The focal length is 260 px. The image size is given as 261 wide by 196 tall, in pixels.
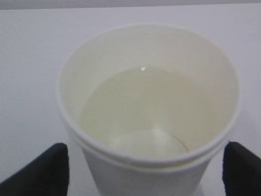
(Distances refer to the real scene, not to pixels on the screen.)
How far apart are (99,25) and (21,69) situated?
0.341 feet

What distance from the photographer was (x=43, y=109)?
0.198 m

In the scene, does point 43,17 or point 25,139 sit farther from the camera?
point 43,17

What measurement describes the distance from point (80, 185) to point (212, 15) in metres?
0.257

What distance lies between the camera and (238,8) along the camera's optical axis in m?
0.326

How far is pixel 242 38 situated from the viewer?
272mm

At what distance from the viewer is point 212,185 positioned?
150 millimetres

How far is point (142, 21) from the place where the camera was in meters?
0.305

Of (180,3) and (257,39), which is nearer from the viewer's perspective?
(257,39)

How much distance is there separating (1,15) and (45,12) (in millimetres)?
50

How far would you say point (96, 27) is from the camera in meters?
0.294

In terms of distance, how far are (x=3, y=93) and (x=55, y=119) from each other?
0.054m

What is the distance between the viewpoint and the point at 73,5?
1.172ft

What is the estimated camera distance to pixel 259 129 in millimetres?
181

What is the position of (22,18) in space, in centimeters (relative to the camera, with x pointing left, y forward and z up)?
(12.6, 30.9, 9.3)

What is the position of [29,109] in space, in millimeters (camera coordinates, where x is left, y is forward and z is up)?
(75, 199, -8)

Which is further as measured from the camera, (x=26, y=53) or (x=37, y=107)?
(x=26, y=53)
